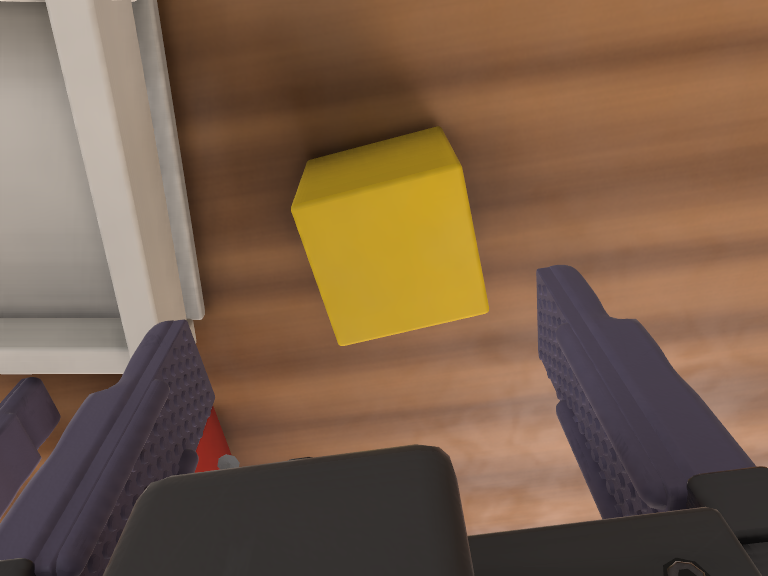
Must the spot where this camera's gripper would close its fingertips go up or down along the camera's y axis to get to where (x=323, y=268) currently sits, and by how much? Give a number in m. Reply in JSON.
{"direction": "up", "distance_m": 0.021}

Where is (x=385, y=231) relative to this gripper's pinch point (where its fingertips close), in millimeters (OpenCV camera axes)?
(5, -35, 55)

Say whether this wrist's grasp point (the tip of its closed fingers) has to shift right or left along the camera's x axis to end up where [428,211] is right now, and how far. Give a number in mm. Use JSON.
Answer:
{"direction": "right", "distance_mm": 21}

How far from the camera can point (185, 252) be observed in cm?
27.7

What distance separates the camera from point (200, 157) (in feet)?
0.862

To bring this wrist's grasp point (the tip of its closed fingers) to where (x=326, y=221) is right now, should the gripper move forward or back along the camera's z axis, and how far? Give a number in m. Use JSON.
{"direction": "forward", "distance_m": 0.053}

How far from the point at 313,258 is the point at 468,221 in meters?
0.061

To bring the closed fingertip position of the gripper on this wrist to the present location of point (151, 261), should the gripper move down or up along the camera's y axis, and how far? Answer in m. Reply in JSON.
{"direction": "up", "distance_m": 0.024}

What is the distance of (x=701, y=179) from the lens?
0.899ft

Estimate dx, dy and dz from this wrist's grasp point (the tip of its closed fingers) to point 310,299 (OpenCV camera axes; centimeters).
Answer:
(-3.4, -0.7, 14.2)

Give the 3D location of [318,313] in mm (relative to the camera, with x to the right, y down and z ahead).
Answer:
(-35, 14, 304)

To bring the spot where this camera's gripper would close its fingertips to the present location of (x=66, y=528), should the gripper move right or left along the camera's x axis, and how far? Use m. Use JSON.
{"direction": "left", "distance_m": 0.048}

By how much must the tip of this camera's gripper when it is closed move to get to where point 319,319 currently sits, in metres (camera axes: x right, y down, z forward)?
(-0.030, 0.004, 0.148)

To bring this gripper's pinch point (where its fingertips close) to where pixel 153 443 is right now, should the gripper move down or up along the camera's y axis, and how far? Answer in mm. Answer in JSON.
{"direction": "down", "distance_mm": 21}

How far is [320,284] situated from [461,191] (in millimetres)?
66

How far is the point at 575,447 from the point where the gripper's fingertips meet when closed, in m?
0.062

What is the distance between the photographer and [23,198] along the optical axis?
0.262 meters

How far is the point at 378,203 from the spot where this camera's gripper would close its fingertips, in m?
0.067

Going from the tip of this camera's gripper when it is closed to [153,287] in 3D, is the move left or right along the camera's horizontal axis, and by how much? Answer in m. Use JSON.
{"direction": "left", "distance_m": 0.089}

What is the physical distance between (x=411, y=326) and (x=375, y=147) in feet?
0.271
